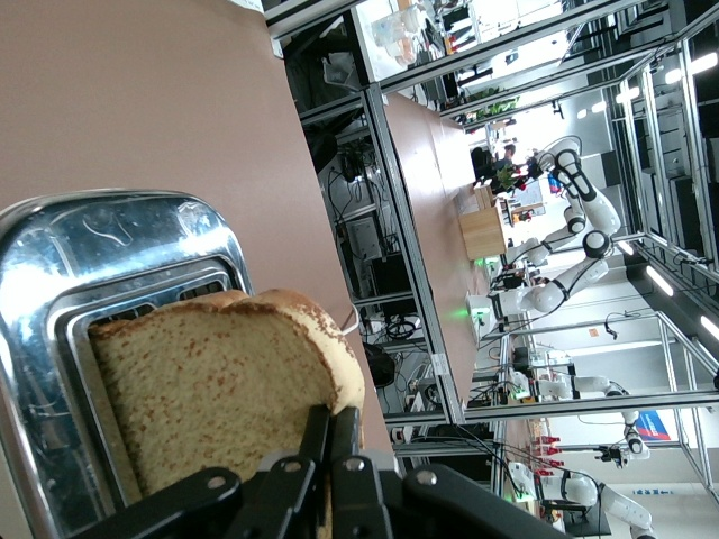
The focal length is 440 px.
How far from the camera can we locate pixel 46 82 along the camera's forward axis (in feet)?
1.211

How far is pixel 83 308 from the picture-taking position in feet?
0.578

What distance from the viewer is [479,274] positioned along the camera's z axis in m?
2.552

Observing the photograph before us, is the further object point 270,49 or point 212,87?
point 270,49

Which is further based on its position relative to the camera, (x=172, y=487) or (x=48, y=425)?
(x=48, y=425)

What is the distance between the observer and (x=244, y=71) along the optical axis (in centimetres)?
65.8

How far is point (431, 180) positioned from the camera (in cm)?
185.8

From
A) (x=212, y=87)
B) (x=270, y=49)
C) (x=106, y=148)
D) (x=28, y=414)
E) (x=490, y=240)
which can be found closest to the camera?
(x=28, y=414)

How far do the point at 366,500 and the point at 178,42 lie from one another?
595 millimetres

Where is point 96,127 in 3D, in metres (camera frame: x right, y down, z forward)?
(-0.251, -0.136, 0.406)

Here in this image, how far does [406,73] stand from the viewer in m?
1.440

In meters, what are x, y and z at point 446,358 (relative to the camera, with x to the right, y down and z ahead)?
(0.295, 0.306, 1.521)

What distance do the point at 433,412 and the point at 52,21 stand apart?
1598 mm

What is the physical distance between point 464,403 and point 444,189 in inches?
39.15

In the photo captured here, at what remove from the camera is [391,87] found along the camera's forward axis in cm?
143.5

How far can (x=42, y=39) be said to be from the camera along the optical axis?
1.224 feet

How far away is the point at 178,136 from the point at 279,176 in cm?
20.6

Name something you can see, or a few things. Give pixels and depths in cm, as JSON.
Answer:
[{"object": "bread", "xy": [203, 383], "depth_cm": 16.1}, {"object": "toaster", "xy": [67, 258], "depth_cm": 17.3}]
